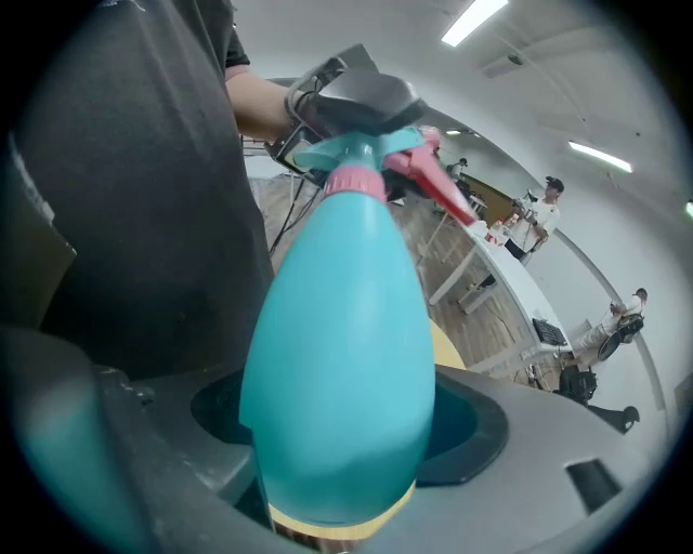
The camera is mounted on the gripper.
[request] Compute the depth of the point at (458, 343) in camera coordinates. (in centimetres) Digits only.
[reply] 140
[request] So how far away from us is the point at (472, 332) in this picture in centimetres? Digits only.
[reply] 153
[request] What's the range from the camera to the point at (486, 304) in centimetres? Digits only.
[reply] 193
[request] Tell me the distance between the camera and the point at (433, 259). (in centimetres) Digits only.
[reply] 241
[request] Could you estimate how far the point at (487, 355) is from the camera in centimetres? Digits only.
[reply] 134
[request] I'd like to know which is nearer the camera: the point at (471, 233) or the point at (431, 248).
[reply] point at (471, 233)
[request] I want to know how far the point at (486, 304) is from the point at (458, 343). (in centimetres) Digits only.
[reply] 109
